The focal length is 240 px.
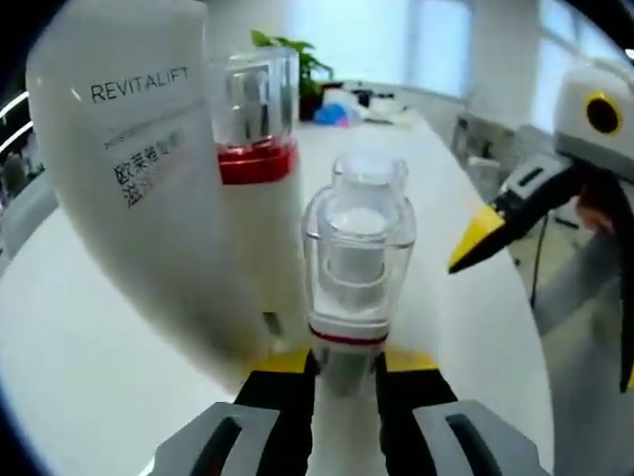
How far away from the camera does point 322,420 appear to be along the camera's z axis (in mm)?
110

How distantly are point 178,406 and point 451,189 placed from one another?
1.455 ft

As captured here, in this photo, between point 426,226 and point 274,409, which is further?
point 426,226

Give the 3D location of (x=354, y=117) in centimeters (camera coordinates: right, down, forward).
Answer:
(11.7, -40.5, 71.9)

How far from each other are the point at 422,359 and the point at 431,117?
2.210 meters

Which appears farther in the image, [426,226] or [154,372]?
[426,226]

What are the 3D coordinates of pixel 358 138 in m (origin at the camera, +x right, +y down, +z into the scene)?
(0.106, -0.264, 0.586)

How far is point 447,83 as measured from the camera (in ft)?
4.909

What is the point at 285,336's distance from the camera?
5.36 inches

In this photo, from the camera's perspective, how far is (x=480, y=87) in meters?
1.368

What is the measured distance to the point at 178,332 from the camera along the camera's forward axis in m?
0.057

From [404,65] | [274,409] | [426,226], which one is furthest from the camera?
[404,65]

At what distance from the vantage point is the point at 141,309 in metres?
0.044

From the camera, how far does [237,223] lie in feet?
0.274

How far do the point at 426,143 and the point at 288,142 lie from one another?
64.7 centimetres

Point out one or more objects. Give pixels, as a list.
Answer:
- potted plant (303,66)

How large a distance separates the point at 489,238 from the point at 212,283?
14.4cm

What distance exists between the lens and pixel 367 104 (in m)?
1.037
